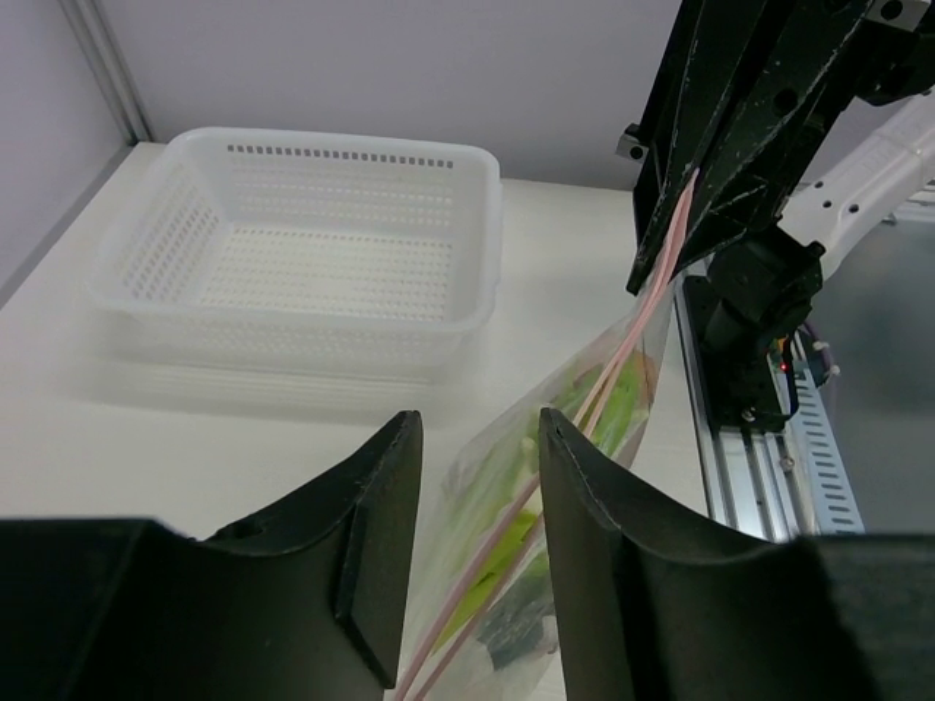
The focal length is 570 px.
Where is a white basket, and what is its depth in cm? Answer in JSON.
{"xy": [265, 249], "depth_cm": 65.4}
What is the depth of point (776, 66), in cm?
19.5
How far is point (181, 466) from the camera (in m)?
0.48
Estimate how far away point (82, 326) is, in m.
0.57
